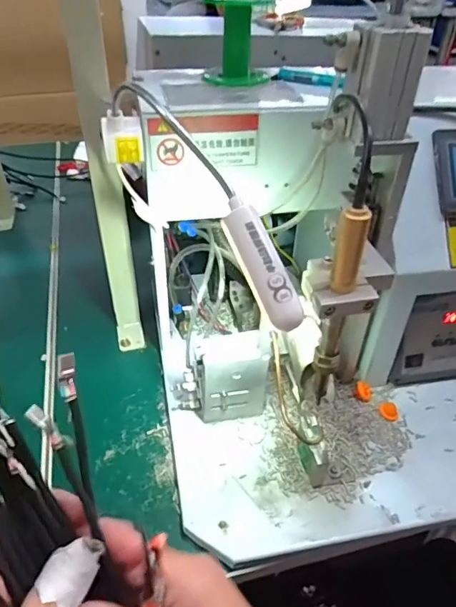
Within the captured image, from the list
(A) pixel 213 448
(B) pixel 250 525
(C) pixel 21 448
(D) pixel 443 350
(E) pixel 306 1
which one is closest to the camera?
(C) pixel 21 448

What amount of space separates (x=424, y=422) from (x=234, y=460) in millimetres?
196

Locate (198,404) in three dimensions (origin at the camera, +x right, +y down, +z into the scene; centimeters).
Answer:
(-3.0, 10.1, 47.0)

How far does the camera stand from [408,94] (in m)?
0.322

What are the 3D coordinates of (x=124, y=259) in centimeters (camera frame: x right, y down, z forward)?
(-11.8, -5.0, 53.4)

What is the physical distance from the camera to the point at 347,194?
0.389 m

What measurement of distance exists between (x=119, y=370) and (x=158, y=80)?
310 millimetres

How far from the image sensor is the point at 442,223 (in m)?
0.422

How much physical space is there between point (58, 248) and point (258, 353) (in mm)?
435

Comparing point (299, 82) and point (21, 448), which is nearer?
point (21, 448)

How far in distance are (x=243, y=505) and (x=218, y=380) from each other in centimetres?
10.8

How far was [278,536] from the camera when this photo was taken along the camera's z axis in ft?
1.253

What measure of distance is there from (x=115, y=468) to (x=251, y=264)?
264mm

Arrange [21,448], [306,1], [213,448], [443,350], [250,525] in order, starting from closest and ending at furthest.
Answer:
[21,448] < [250,525] < [213,448] < [443,350] < [306,1]

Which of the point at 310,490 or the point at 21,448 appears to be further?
the point at 310,490

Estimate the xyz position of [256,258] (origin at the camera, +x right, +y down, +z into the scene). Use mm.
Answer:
(17, -27, 286)

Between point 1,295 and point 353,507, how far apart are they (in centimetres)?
66.3

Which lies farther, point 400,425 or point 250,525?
point 400,425

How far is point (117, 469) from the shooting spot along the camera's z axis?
1.445 ft

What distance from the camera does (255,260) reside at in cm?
28.7

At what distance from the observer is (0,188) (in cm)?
74.9

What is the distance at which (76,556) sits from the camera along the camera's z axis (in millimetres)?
204

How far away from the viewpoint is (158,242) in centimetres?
45.4
